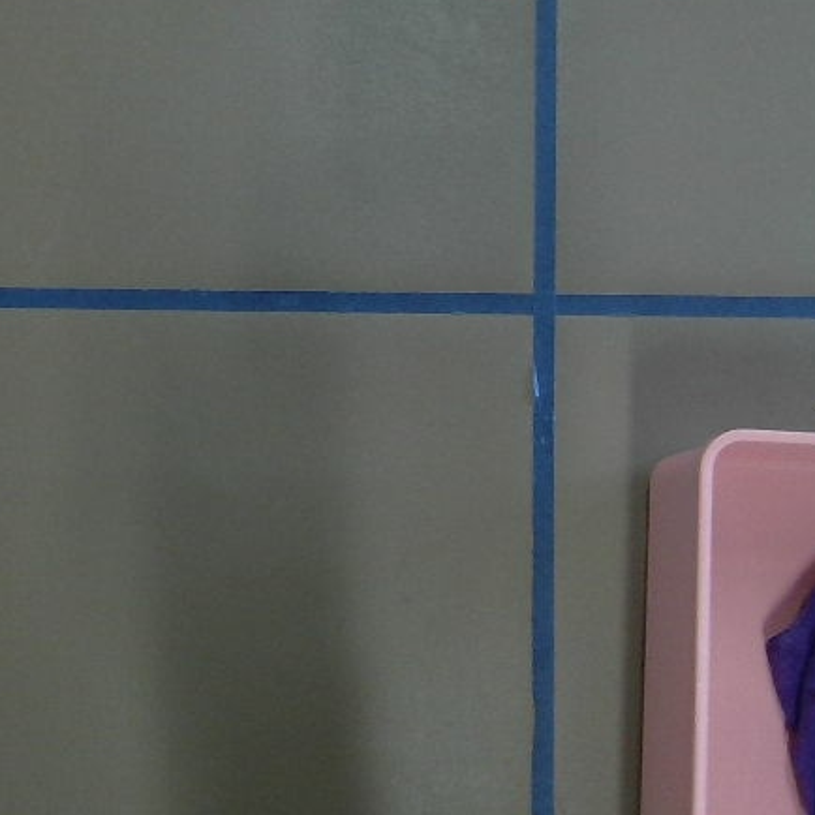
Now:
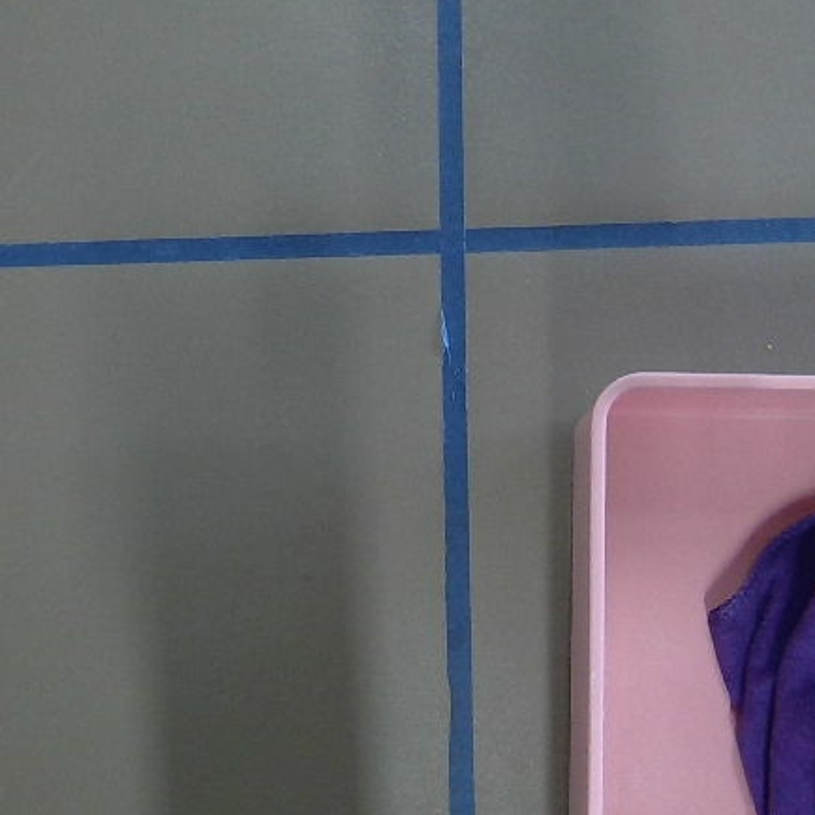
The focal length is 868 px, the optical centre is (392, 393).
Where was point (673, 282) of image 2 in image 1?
[738, 348]
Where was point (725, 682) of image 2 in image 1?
[781, 702]
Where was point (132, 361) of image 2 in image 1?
[253, 401]
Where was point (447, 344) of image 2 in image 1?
[538, 395]
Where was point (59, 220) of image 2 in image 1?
[190, 272]
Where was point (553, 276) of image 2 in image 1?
[633, 339]
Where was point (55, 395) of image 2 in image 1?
[181, 429]
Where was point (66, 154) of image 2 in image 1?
[199, 213]
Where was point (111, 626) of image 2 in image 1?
[226, 641]
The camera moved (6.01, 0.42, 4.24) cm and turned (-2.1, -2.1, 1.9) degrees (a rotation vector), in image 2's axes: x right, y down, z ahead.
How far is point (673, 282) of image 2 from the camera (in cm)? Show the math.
Match in image 1: (738, 348)
Lens distortion: small
With the camera's turn undone = (738, 348) rotated by (2.1, 2.1, -1.9) degrees = (774, 303)
Parallax in x = 774 - 673 = 101 px
Pixels from centre = 774 - 392 = 382 px
Depth = (focal length * move right - pixels from centre * move ahead) / parallax = (868 * 6.01 - 382 * 4.24) / 101 = (5216.68 - 1619.68) / 101 = 3597 / 101 = 35.6 cm
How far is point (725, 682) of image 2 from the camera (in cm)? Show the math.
Match in image 1: (781, 702)
Lens distortion: small
With the camera's turn undone = (781, 702) rotated by (2.1, 2.1, -1.9) degrees = (824, 658)
Parallax in x = 824 - 725 = 99 px
Pixels from centre = 824 - 392 = 432 px
Depth = (focal length * move right - pixels from centre * move ahead) / parallax = (868 * 6.01 - 432 * 4.24) / 99 = (5216.68 - 1831.68) / 99 = 3385 / 99 = 34.2 cm
